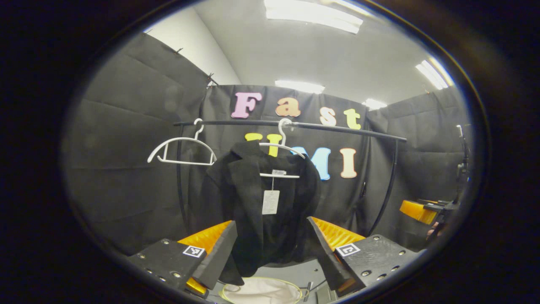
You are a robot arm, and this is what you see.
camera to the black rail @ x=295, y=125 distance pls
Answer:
0.414m
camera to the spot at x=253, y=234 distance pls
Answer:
0.282m
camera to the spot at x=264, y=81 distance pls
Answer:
3.118m
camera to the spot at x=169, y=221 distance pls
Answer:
0.718m
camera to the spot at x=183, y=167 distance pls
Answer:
1.004m
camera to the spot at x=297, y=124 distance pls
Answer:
0.413m
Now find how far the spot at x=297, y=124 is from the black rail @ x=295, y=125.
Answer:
0.006m
